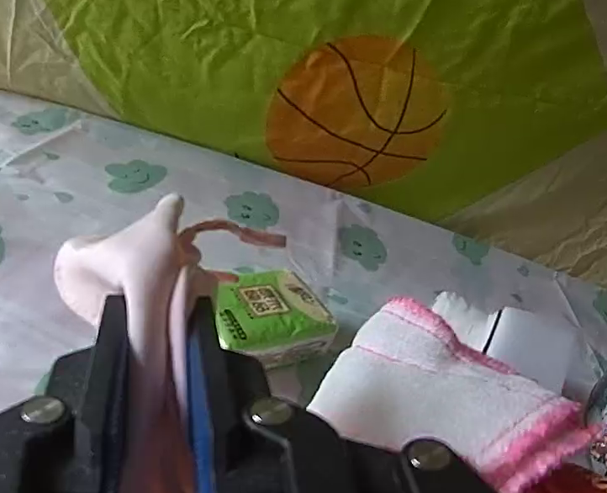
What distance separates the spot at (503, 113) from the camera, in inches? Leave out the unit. 16.2
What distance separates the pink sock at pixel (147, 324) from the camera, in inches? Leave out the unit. 4.2
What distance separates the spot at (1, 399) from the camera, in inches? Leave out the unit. 7.0
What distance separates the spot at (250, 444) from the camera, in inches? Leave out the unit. 3.2
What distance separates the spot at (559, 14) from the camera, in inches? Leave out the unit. 14.2
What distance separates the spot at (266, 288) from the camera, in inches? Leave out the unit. 10.4
